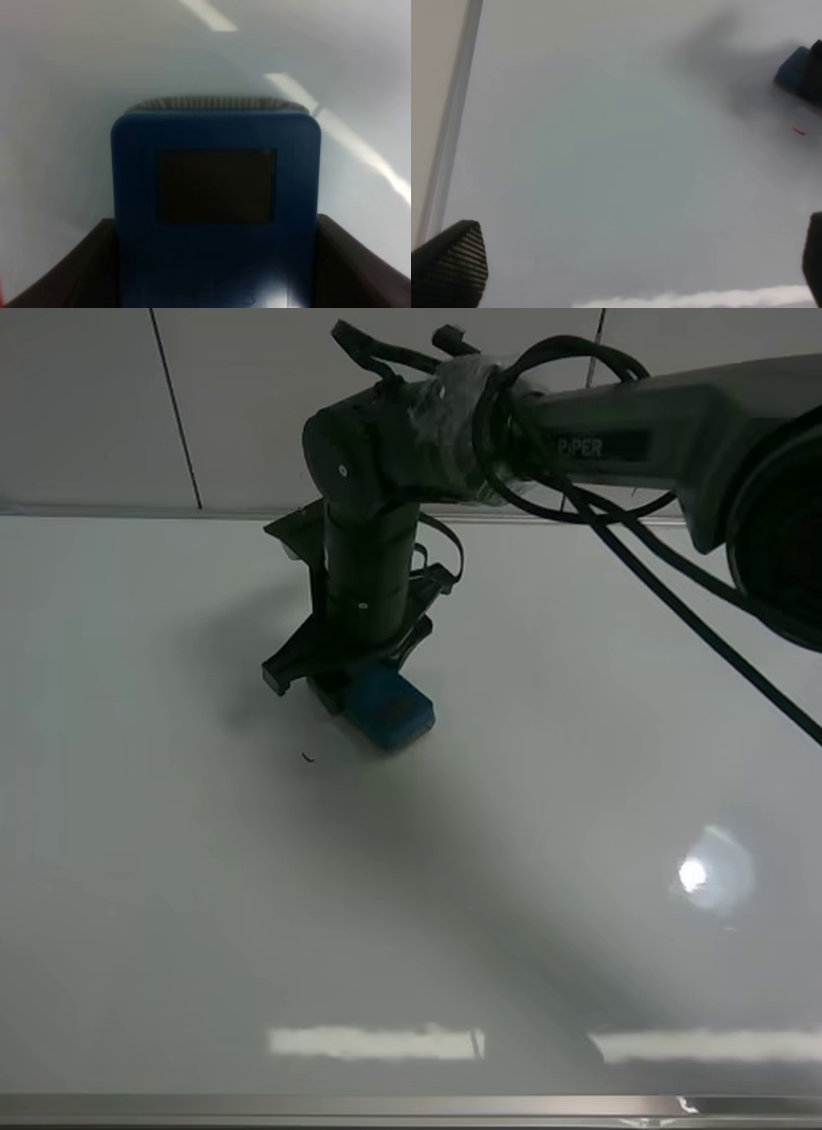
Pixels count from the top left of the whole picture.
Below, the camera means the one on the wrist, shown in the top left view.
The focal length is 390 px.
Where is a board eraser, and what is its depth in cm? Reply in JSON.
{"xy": [215, 193], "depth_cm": 10.5}
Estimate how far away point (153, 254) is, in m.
0.11
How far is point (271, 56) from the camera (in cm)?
11.9
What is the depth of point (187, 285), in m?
0.11
